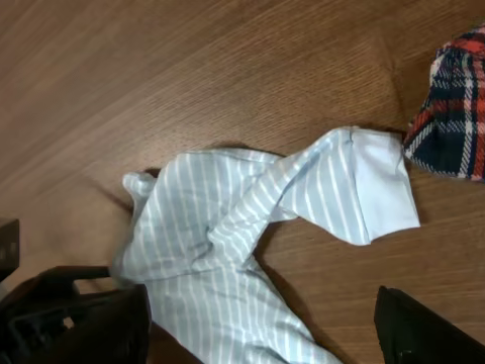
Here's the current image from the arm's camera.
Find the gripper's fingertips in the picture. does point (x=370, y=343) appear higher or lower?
Point (x=370, y=343) is lower in the picture.
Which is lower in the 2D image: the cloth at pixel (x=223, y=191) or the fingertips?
The fingertips are lower in the 2D image.
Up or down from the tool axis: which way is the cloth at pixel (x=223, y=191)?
It's down in the gripper's frame.
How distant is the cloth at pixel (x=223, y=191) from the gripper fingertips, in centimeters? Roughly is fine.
It measures 17 cm.
